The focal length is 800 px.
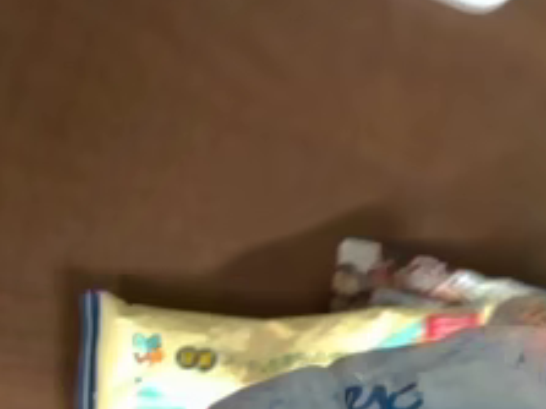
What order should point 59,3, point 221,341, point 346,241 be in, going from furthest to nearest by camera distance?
point 346,241 > point 59,3 > point 221,341

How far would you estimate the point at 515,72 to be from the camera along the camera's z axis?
525 mm

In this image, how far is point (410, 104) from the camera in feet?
1.64

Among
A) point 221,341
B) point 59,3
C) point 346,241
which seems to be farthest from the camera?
point 346,241

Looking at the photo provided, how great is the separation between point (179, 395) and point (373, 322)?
10.7 cm

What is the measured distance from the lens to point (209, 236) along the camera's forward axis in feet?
1.50

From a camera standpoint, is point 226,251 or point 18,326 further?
point 226,251

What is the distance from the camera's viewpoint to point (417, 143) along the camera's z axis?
1.637 ft

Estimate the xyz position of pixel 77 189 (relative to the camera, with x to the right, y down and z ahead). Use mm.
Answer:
(-102, -7, 438)

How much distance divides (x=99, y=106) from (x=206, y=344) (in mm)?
141

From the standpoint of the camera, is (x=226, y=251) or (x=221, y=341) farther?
(x=226, y=251)

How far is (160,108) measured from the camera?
0.46 m

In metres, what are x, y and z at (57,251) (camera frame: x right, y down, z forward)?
(-0.111, 0.025, 0.432)

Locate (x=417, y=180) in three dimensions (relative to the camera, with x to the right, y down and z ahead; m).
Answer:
(0.092, -0.015, 0.497)

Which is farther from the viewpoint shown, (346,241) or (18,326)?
(346,241)

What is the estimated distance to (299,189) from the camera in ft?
1.55

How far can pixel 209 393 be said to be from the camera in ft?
1.33

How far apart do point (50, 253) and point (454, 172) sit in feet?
0.81

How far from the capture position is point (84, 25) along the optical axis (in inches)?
17.62

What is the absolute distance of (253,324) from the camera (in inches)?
16.63

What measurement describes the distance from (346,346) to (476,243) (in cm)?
13.8

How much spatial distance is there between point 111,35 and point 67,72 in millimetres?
31

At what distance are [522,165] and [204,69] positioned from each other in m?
0.22
